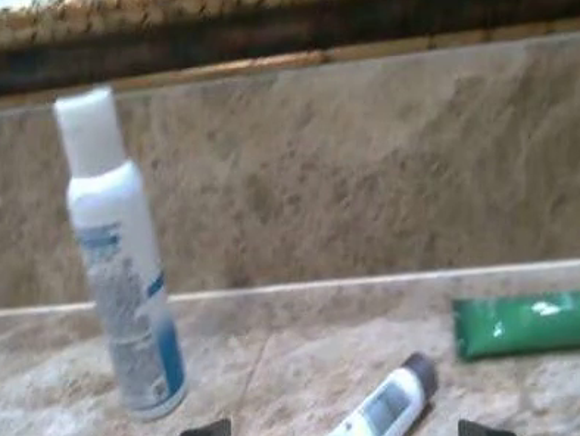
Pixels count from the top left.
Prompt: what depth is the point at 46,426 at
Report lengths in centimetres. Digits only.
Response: 29.4

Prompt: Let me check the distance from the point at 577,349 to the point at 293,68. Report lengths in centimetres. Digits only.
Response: 22.5

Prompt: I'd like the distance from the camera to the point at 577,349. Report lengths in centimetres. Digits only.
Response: 26.9

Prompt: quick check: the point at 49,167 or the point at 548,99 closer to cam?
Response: point at 548,99

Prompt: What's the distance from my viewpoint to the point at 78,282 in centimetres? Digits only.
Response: 40.3

